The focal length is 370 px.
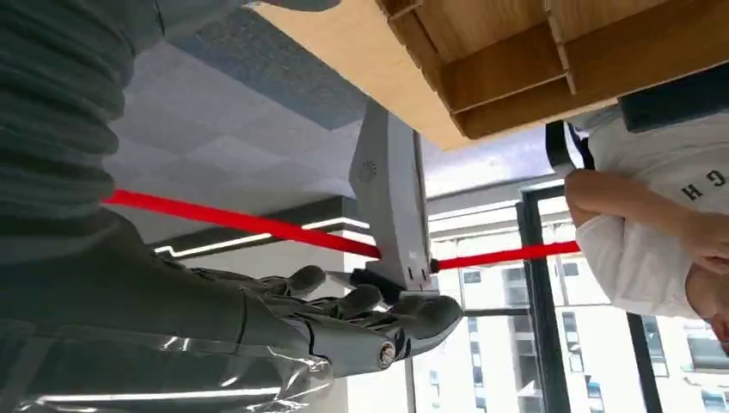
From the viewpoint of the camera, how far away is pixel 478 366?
3.504 meters

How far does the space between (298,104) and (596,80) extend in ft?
5.803

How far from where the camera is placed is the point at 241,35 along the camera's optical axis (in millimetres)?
1424

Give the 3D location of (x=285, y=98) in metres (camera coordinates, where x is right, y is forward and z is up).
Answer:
(-0.397, 1.858, 0.554)

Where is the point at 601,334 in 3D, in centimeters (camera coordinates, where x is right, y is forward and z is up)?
(189.7, 295.8, -100.4)

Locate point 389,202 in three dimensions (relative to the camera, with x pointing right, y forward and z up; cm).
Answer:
(8.7, 136.6, 2.5)

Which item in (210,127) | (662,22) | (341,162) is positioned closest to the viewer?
(662,22)

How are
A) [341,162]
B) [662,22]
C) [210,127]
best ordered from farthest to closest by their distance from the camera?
[341,162] > [210,127] > [662,22]

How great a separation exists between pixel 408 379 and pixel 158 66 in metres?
3.438

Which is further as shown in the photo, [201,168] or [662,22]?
[201,168]

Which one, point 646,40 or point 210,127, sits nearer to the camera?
point 646,40

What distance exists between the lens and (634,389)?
2755mm

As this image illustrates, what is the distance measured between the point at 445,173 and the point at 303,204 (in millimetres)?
1471

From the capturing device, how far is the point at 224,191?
3.227 m

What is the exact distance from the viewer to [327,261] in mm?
3437

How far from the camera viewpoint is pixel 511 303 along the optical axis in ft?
11.185

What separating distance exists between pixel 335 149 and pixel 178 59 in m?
1.103

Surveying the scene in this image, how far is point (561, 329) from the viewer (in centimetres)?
311.3

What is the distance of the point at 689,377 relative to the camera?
2657mm

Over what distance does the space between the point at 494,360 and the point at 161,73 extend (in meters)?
3.409

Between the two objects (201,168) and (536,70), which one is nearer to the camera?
(536,70)

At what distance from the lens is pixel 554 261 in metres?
3.323

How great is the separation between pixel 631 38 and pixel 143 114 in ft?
7.300
